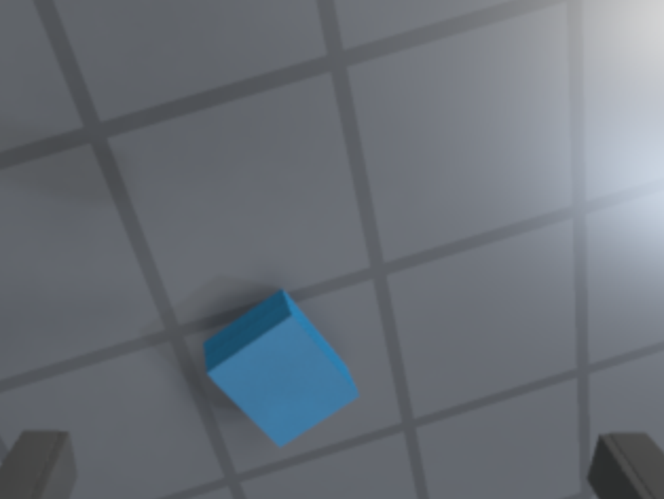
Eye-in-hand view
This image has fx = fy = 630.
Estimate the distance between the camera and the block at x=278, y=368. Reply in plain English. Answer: The depth of the block at x=278, y=368 is 168 millimetres.
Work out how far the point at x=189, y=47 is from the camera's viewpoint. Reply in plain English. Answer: Along the camera's viewing axis, the point at x=189, y=47 is 141 millimetres out.
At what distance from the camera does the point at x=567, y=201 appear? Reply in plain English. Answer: The photo places the point at x=567, y=201 at a depth of 185 millimetres.
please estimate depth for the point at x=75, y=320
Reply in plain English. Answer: The photo places the point at x=75, y=320 at a depth of 163 millimetres.
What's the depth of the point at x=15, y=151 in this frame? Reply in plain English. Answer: The point at x=15, y=151 appears at a camera distance of 140 millimetres.
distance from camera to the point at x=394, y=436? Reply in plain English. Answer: The z-distance from the camera to the point at x=394, y=436 is 209 millimetres.
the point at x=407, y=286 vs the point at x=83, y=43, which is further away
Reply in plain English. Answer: As for the point at x=407, y=286 and the point at x=83, y=43, the farther away is the point at x=407, y=286.
